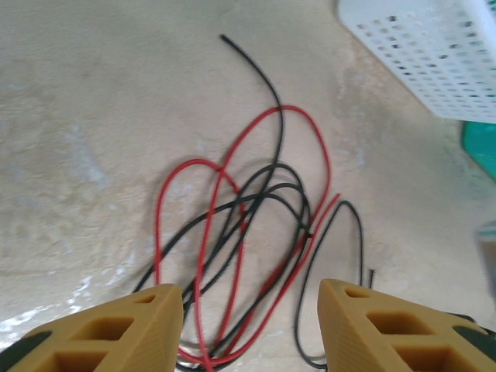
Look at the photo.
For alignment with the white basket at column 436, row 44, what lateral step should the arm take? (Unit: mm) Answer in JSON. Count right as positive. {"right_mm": 140}
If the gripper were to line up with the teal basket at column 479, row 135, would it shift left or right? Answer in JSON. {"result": "right"}
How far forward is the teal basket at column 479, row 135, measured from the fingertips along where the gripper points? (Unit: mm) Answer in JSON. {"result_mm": 292}
